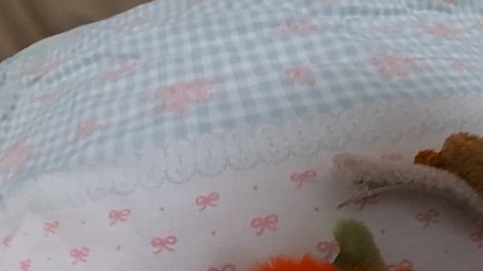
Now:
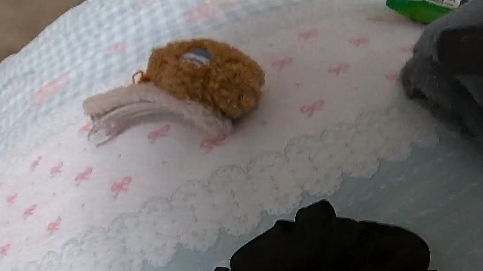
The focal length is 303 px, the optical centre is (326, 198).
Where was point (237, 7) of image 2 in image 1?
[427, 74]
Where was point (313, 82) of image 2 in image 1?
out of view
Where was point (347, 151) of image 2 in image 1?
out of view
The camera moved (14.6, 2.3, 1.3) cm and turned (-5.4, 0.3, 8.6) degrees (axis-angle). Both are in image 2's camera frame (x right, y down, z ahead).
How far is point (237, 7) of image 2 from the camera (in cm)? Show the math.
In image 1: (427, 74)
Lens distortion: too large to triangulate
Depth by eye ≈ 21.3 cm
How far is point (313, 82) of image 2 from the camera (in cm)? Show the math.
In image 1: out of view, so can't triangulate
Depth by eye ≈ 16.8 cm
